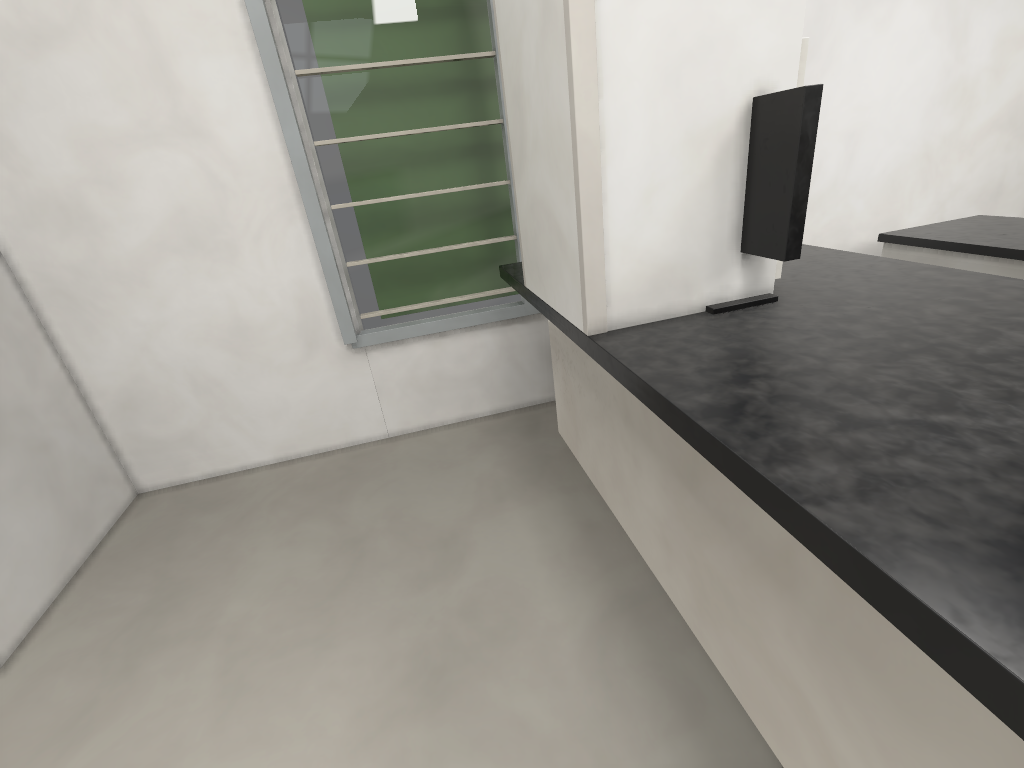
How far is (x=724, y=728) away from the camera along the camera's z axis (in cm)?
108.2

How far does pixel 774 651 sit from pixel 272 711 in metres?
1.231

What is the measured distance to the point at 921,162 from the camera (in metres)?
2.581

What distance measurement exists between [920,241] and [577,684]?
2.488 meters

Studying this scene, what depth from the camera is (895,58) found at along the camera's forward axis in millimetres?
2320

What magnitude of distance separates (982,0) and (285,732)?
4117mm

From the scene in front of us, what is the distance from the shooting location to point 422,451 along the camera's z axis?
2316mm

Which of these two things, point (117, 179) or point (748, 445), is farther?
point (117, 179)

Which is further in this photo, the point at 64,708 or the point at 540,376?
the point at 540,376

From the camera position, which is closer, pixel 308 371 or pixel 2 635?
pixel 2 635

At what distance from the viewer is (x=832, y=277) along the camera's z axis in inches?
50.87

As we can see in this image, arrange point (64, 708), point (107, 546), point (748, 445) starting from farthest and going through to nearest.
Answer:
point (107, 546)
point (64, 708)
point (748, 445)

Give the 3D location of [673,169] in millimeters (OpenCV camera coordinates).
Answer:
(344, -457, 1011)

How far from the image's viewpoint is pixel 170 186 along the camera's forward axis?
6.042ft

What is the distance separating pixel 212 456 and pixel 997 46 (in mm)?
4442

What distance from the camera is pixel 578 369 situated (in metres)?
1.730

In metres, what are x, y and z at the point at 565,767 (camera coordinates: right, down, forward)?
(0.119, 0.850, 1.052)

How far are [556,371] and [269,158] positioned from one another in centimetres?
143.5

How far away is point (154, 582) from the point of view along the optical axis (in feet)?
5.674

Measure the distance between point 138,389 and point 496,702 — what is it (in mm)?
2007

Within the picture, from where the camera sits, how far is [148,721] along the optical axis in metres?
1.262

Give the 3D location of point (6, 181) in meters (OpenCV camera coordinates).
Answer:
(-1.835, -0.735, 1.722)

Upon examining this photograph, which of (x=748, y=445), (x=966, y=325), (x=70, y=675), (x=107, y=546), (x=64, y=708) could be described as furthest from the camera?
(x=107, y=546)
